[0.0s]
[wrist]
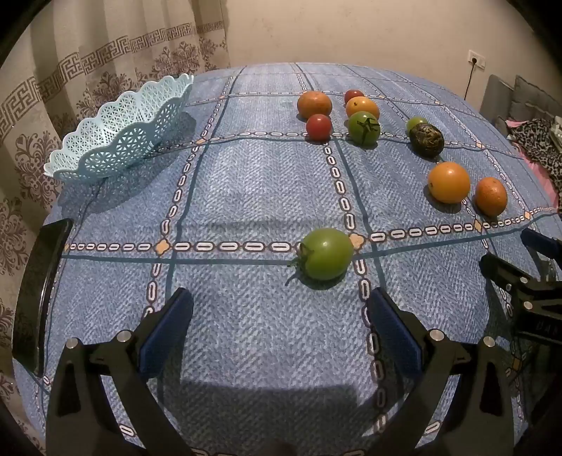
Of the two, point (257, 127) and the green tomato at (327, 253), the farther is point (257, 127).
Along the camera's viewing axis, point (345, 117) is 0.23 m out.
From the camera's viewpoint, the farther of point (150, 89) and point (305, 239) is point (150, 89).
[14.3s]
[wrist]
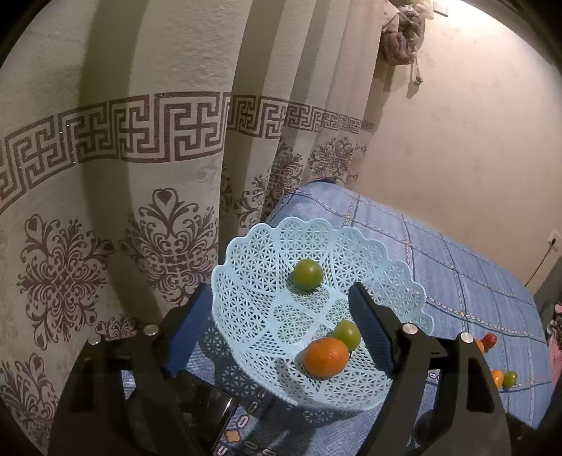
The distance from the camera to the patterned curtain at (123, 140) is 0.12 m.
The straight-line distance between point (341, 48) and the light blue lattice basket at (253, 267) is 0.56 m.
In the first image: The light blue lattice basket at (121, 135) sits 0.12 m from the camera.
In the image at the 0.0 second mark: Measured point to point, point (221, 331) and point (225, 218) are 0.07 m apart.
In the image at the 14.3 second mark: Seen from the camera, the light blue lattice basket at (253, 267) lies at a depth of 0.23 m.
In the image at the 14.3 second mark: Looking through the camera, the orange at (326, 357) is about 0.15 m away.
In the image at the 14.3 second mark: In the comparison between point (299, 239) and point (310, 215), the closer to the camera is point (299, 239).
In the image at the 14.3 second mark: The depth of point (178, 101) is 0.11 m.
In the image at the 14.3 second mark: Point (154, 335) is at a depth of 0.07 m.
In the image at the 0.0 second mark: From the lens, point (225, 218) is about 0.14 m away.
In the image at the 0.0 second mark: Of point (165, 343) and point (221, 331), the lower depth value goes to point (165, 343).
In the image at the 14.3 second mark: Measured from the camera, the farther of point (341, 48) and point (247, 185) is point (341, 48).
